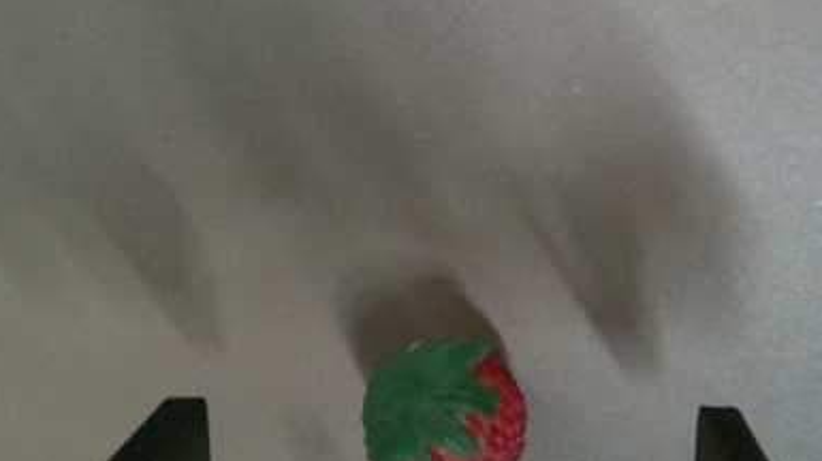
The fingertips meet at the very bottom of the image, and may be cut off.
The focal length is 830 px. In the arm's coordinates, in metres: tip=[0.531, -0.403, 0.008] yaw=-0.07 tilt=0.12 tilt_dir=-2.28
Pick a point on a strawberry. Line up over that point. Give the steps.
Strawberry: pixel (445, 412)
Spot straight below the gripper: (454, 452)
Offset right in the picture ≈ 0.000 m
Offset up in the picture ≈ 0.014 m
Picture right, in the arm's axes = (cos(yaw), sin(yaw)) = (cos(-0.07), sin(-0.07)) = (0.998, -0.070)
Picture up, in the arm's axes = (-sin(yaw), cos(yaw)) = (0.070, 0.998)
Move = offset right · picture right + offset up · picture up = 0.000 · (0.998, -0.070) + 0.014 · (0.070, 0.998) = (0.001, 0.014) m
New position = tip + move = (0.531, -0.403) + (0.001, 0.014) = (0.532, -0.389) m
Distance to move = √(0.001² + 0.014²) = 0.014 m
Lined up already (within 0.02 m)? 0.014 < 0.02, so yes
